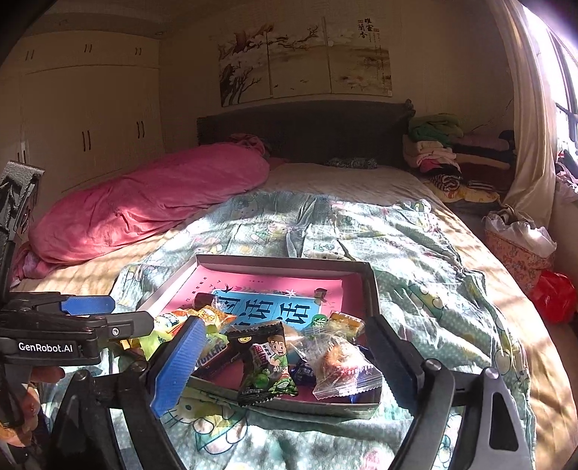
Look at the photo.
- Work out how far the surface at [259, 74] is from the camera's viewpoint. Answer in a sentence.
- I'd say 1994 mm.
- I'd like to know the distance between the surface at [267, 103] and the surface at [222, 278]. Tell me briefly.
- Best guess: 2256 mm.
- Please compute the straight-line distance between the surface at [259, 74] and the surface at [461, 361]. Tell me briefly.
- Somewhere around 2646 mm.
